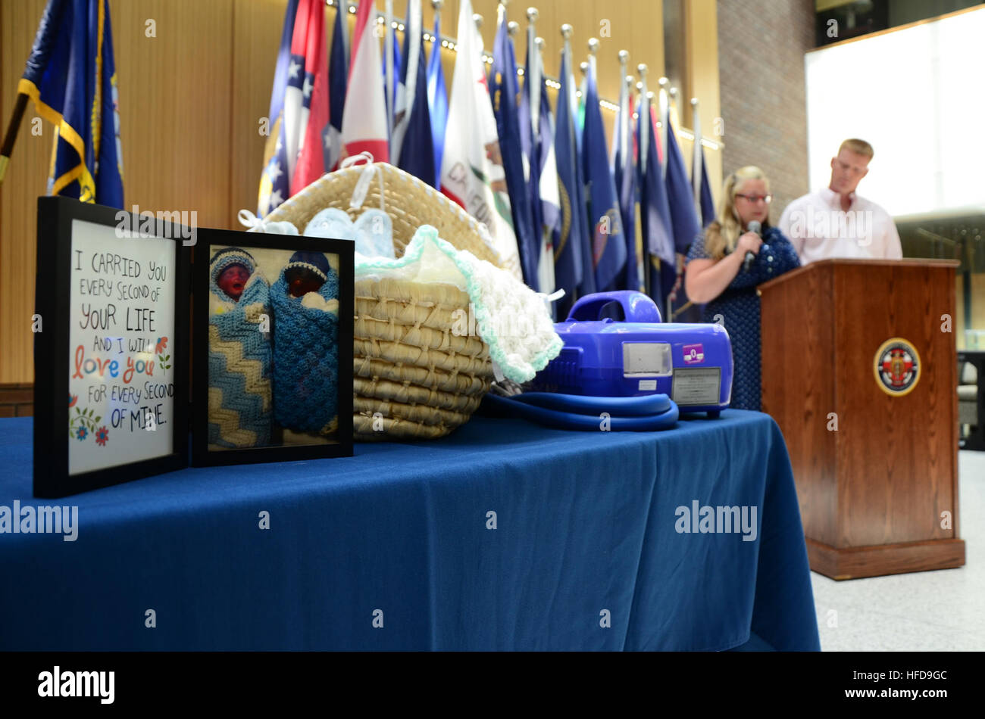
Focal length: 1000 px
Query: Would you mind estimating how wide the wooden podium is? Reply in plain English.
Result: Best guess: 0.58 meters.
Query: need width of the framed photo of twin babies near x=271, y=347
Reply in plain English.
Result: It measures about 0.18 meters.
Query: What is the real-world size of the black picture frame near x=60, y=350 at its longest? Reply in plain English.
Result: It's about 0.26 meters long.
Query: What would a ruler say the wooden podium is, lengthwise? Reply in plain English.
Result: I'd guess 1.02 meters.
